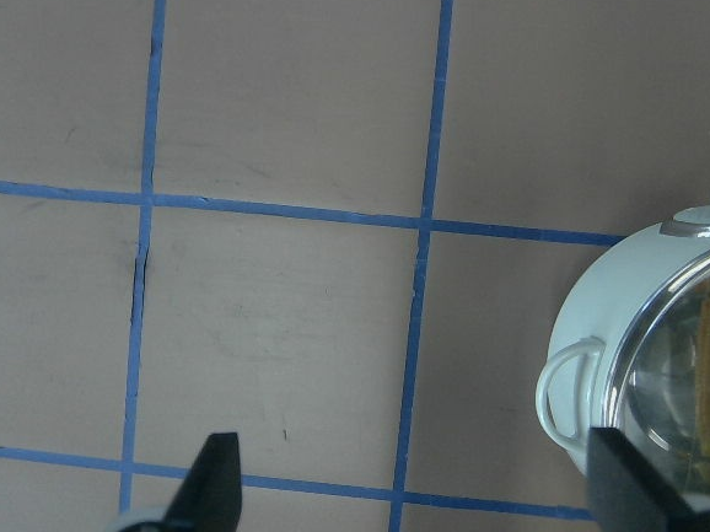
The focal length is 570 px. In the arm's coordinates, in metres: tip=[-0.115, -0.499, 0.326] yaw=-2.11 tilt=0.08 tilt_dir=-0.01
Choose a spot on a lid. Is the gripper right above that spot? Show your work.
Lid: pixel (678, 396)
Where the gripper would land: (394, 290)
Error right in the picture: about 0.223 m
Error up in the picture: about -0.078 m
Picture right, in the arm's axes = (cos(yaw), sin(yaw)) = (cos(-2.11), sin(-2.11)) = (-0.513, -0.858)
Picture up, in the arm's axes = (-sin(yaw), cos(yaw)) = (0.858, -0.513)
Move = error right * picture right + error up * picture up = 0.223 * (-0.513, -0.858) + (-0.078) * (0.858, -0.513) = (-0.181, -0.151) m
Goal = tip + move = (-0.115, -0.499) + (-0.181, -0.151) = (-0.296, -0.650) m
Distance to move = sqrt((-0.181)^2 + (-0.151)^2) = 0.236 m
Lined up (within 0.02 m)? 0.236 >= 0.02, so no
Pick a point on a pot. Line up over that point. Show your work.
Pot: pixel (622, 369)
Where the gripper would land: (394, 290)
Error right in the picture: about 0.140 m
Error up in the picture: about -0.031 m
Picture right, in the arm's axes = (cos(yaw), sin(yaw)) = (cos(-2.11), sin(-2.11)) = (-0.513, -0.858)
Picture up, in the arm's axes = (-sin(yaw), cos(yaw)) = (0.858, -0.513)
Move = error right * picture right + error up * picture up = 0.140 * (-0.513, -0.858) + (-0.031) * (0.858, -0.513) = (-0.098, -0.104) m
Goal = tip + move = (-0.115, -0.499) + (-0.098, -0.104) = (-0.213, -0.603) m
Distance to move = sqrt((-0.098)^2 + (-0.104)^2) = 0.143 m
Lined up to begin with (within 0.02 m)? 0.143 >= 0.02, so no
